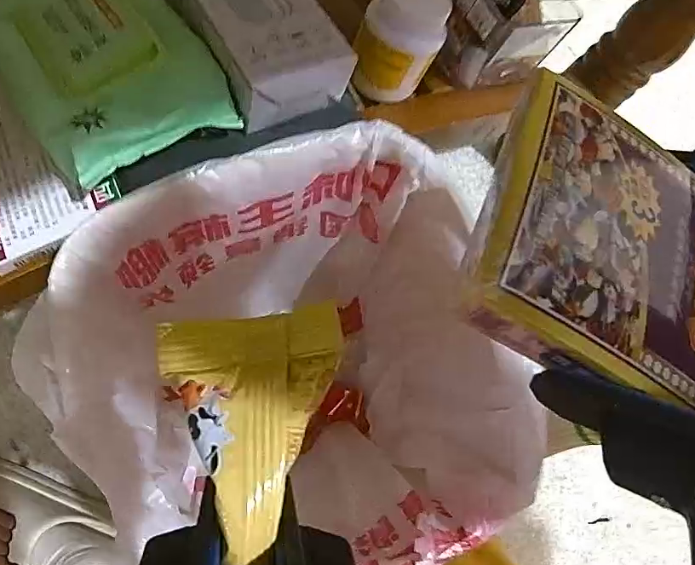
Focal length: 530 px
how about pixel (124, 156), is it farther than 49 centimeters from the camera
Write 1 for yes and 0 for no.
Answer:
0
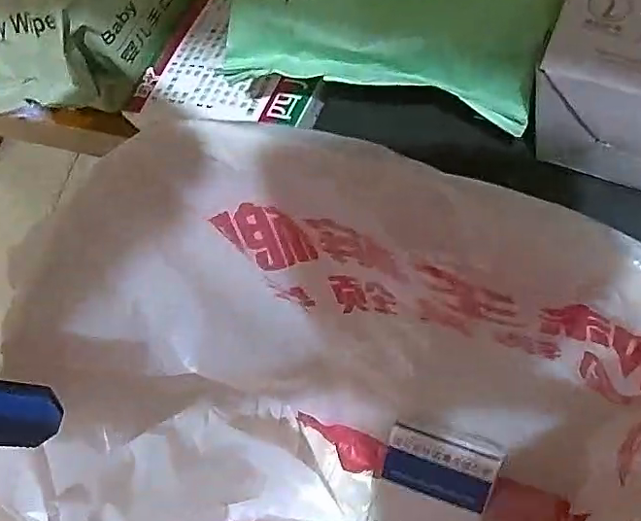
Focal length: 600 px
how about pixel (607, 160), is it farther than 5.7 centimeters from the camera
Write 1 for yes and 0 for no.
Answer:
1
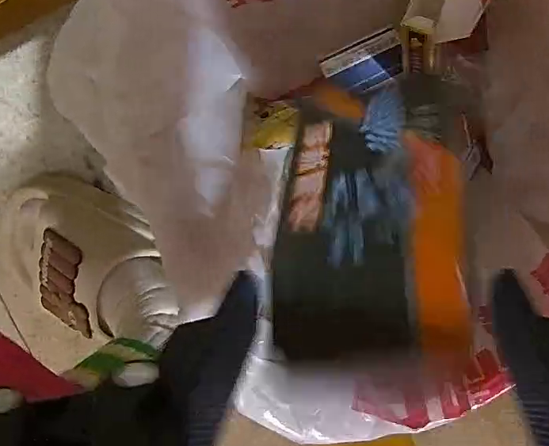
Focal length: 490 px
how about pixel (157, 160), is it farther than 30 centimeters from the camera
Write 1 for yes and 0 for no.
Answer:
0
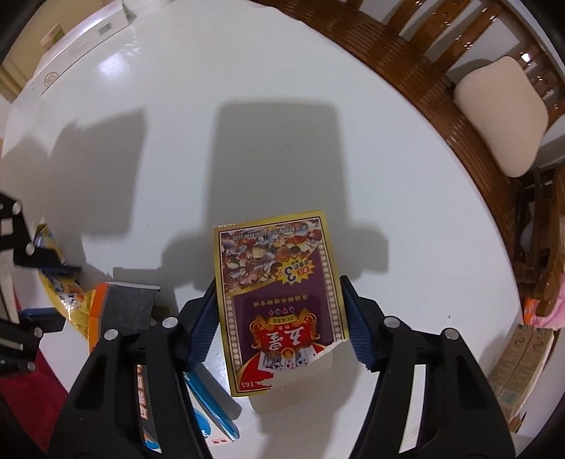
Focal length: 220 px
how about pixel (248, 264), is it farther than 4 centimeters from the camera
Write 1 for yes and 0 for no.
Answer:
1
